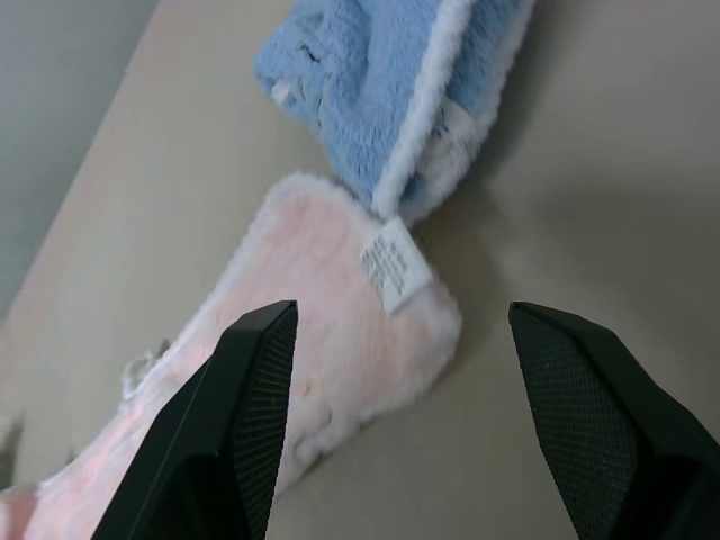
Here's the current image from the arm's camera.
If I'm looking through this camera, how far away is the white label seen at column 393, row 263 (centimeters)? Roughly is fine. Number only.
13

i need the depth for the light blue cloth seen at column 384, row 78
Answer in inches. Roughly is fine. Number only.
5

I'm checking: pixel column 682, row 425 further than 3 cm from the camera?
Yes

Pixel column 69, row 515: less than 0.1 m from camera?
No

